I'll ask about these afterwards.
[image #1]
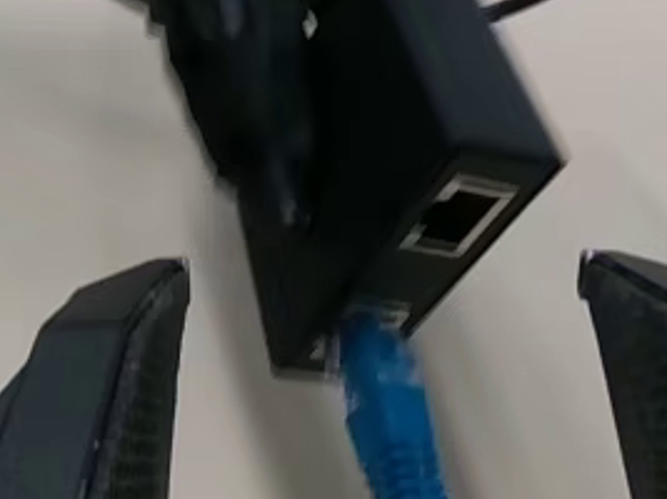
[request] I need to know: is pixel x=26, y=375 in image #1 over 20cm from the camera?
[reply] no
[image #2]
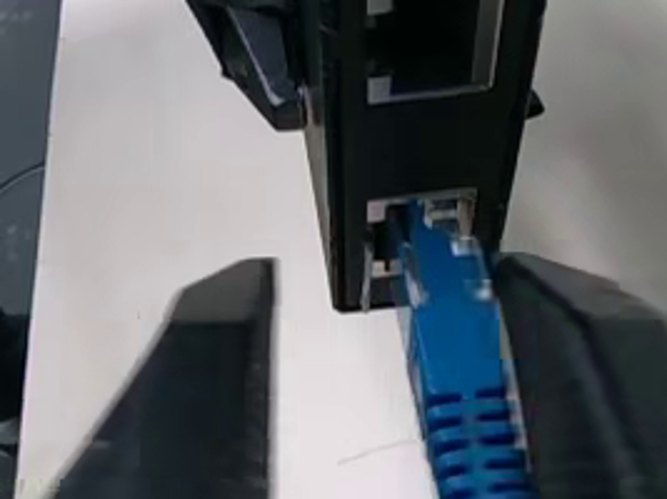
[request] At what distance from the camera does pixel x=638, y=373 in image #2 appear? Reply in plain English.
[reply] The depth of pixel x=638, y=373 in image #2 is 7.2cm.
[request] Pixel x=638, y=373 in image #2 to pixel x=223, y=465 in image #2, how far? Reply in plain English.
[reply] Between pixel x=638, y=373 in image #2 and pixel x=223, y=465 in image #2, the distance is 3.0cm.
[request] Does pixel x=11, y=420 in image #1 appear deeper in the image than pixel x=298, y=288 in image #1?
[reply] no
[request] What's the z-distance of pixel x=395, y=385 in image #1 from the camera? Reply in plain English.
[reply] The distance from the camera to pixel x=395, y=385 in image #1 is 17.0cm.
